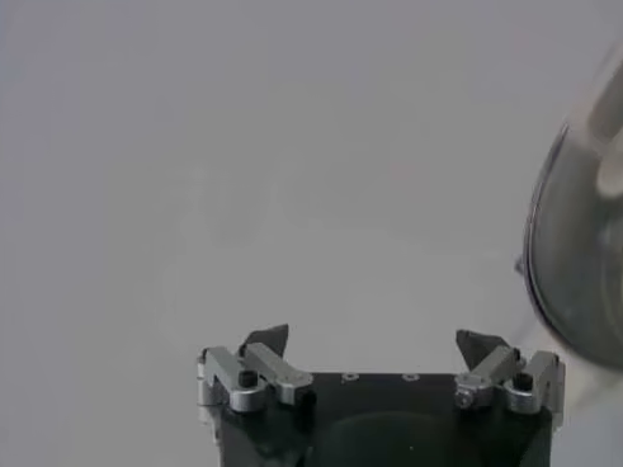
Operator: At what distance from the camera does point <322, 103> appear?
A. 0.53 meters B. 0.29 meters C. 0.16 meters
Robot: A
Operator: Please tell me the depth of point <113, 127> as seen from the camera.
A. 0.58 meters B. 1.18 meters
Robot: A
Operator: how far is it point <585, 46> to point <322, 103>
A. 0.12 meters B. 0.08 meters C. 0.33 meters D. 0.20 meters
Robot: C
Operator: If you measured straight from point <38, 51> to point <149, 85> with a ruler, what would you get?
A. 0.06 meters B. 0.13 meters
Robot: B
